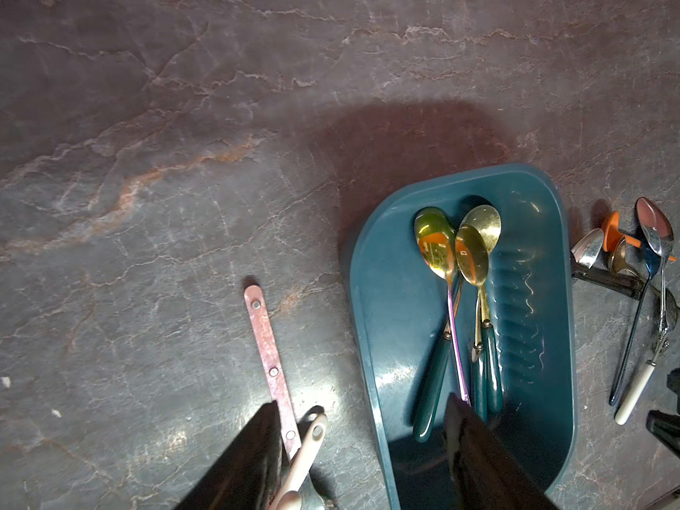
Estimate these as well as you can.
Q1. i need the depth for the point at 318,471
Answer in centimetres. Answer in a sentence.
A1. The point at 318,471 is at a depth of 23.1 cm.

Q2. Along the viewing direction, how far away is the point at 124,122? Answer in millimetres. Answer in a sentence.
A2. The point at 124,122 appears at a camera distance of 175 mm.

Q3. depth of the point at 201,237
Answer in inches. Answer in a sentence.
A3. From where the picture was taken, the point at 201,237 is about 7.5 in away.

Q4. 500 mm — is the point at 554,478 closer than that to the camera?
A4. Yes

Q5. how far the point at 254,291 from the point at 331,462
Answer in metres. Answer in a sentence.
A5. Going straight from the point at 254,291 to the point at 331,462 covers 0.147 m.

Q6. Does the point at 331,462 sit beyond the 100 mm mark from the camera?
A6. Yes

